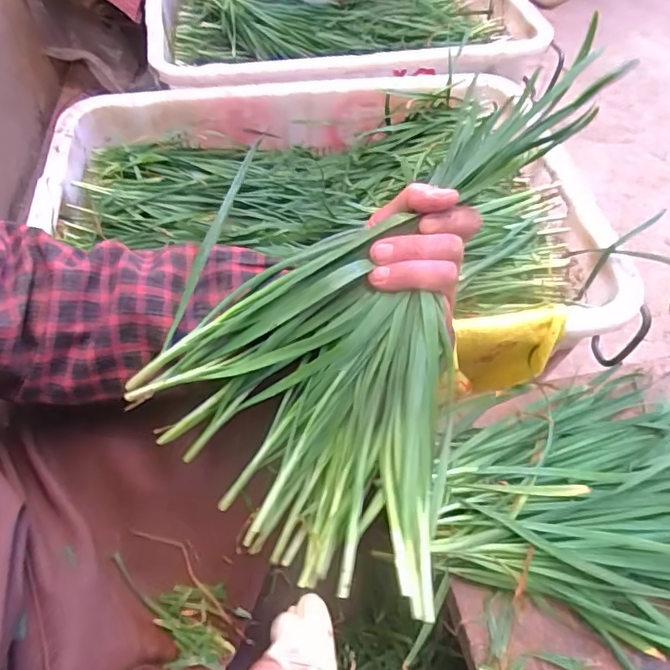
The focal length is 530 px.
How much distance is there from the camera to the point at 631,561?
0.47 metres

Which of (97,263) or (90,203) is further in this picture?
(90,203)

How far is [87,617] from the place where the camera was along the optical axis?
1.136ft

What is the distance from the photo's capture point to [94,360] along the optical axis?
13.90 inches

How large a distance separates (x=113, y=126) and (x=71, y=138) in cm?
8.0

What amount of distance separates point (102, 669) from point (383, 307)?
29.2cm

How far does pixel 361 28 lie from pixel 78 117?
65.1 centimetres

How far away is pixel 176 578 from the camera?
1.417 ft

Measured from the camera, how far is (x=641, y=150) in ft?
4.24

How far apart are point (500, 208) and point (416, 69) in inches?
13.16

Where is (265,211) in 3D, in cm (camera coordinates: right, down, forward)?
(-9.7, -17.3, 73.4)

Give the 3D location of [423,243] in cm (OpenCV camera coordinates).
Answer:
(5.8, -6.0, 35.0)

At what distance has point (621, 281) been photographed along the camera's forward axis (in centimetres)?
60.0

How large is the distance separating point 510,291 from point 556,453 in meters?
0.19

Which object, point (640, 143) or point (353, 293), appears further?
point (640, 143)

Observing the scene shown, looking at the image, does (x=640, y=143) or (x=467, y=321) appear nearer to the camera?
(x=467, y=321)

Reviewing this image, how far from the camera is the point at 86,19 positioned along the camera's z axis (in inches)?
48.24

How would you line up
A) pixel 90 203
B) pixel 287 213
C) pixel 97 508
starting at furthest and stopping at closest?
pixel 287 213, pixel 90 203, pixel 97 508

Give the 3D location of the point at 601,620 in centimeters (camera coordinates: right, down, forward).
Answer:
(22.4, 24.1, 46.4)

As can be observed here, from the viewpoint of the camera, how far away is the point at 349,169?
0.82m

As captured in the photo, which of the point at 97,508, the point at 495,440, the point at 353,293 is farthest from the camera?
the point at 495,440

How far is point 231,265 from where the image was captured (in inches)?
15.08

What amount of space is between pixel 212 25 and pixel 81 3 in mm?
472
